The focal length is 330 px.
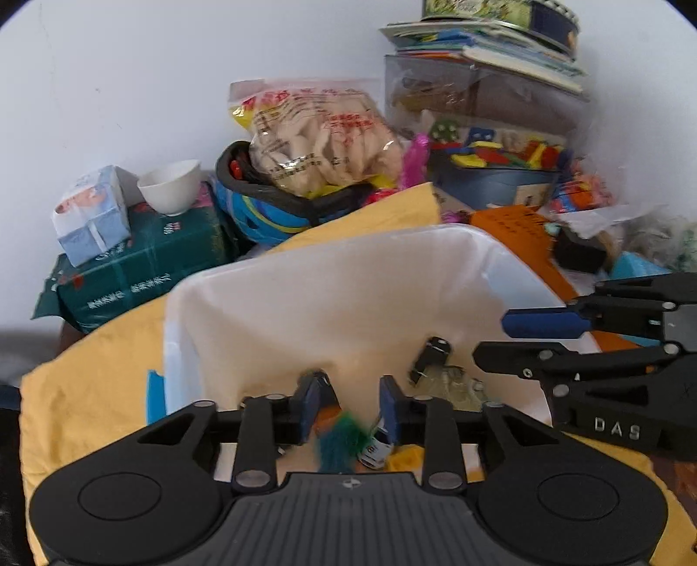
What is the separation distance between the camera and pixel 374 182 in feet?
1.560

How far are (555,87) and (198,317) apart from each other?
517 millimetres

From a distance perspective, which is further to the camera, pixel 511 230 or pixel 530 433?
pixel 511 230

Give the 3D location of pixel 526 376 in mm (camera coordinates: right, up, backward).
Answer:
(85, -33, -137)

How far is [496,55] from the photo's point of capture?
0.276 m

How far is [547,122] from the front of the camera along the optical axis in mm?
415

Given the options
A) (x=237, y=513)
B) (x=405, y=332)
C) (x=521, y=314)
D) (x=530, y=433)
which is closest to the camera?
(x=237, y=513)

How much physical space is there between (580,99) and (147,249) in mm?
726

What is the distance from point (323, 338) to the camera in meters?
0.304

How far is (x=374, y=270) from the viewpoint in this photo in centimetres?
27.3

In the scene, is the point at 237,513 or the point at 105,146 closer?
the point at 237,513

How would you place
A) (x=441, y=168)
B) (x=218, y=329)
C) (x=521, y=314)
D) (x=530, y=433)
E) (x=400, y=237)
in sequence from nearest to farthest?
(x=530, y=433) → (x=521, y=314) → (x=218, y=329) → (x=400, y=237) → (x=441, y=168)

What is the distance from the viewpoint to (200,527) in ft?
0.145

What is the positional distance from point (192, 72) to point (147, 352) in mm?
433

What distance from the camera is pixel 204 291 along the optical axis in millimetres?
219

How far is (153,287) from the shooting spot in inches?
15.16

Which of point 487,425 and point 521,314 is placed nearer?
point 487,425

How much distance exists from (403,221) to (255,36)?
40.2 cm

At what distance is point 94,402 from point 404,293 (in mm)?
342

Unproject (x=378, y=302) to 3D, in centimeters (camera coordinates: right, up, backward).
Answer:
(2.8, 0.6, -30.1)

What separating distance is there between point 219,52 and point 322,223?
34.8cm

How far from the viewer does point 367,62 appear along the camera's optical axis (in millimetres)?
484

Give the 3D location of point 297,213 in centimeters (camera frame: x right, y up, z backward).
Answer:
(-6.8, 12.8, -42.0)
